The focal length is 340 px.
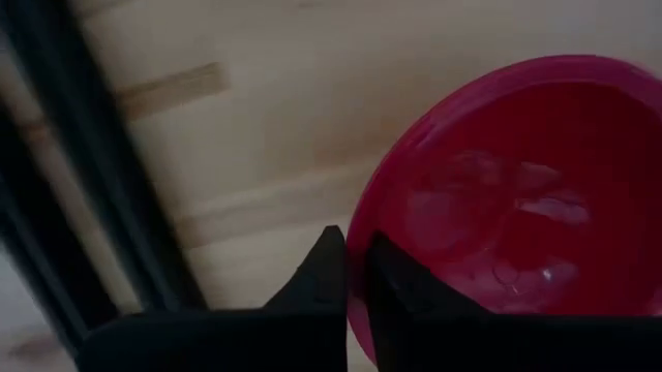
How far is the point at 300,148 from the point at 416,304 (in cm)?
10.3

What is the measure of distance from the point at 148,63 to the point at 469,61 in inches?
5.40

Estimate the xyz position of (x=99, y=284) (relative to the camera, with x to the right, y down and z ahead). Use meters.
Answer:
(-0.121, 0.050, 0.172)

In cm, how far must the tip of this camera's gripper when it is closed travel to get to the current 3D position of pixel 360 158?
5.2

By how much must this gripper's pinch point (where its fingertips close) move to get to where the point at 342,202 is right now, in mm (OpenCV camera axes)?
(-6, -13, 47)

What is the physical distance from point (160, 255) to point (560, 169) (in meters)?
0.169

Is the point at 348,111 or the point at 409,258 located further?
the point at 348,111

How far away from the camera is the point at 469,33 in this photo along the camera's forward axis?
13.2 centimetres

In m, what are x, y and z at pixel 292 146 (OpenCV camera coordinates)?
(-0.019, -0.019, 0.151)

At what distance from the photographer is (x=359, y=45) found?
5.39 inches

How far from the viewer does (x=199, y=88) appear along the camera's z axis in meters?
0.148

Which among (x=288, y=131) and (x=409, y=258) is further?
(x=288, y=131)

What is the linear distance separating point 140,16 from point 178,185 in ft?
0.247

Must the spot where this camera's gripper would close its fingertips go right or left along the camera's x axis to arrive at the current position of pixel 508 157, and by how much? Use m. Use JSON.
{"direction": "right", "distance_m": 0.045}

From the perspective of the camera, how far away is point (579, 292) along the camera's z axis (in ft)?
0.392

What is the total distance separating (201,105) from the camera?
0.491 ft

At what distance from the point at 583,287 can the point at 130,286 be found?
20.3 cm

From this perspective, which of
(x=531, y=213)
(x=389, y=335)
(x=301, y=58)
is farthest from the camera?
(x=301, y=58)

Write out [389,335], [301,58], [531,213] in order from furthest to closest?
[301,58] > [531,213] > [389,335]

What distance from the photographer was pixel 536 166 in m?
0.107

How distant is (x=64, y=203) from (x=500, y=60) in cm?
21.0

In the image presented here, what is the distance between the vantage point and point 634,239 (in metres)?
0.112

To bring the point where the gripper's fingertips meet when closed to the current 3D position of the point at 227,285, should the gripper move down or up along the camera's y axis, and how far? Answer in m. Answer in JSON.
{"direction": "down", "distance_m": 0.032}

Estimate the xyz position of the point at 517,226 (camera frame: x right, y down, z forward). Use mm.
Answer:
(63, 13, 115)

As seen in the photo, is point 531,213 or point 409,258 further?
point 531,213

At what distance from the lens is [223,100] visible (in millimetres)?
148

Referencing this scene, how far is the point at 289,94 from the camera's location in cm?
14.5
